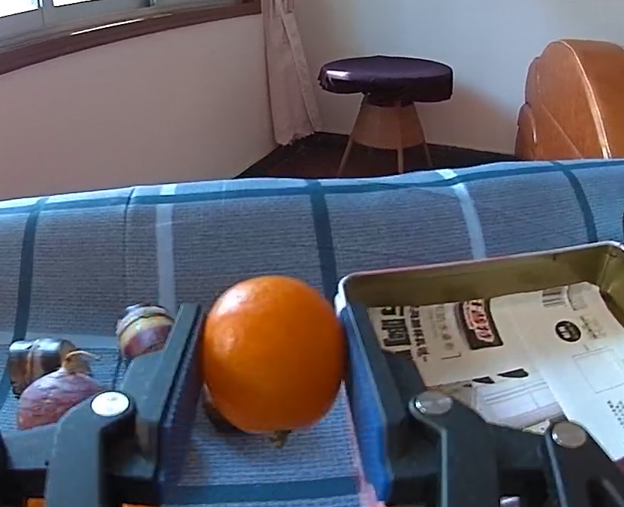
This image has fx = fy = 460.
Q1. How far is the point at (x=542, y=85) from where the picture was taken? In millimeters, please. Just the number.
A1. 1503

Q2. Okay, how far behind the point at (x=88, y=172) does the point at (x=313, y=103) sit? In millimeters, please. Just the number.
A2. 1020

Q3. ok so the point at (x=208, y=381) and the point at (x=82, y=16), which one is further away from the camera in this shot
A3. point at (x=82, y=16)

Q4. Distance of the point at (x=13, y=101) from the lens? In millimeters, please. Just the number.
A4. 1000

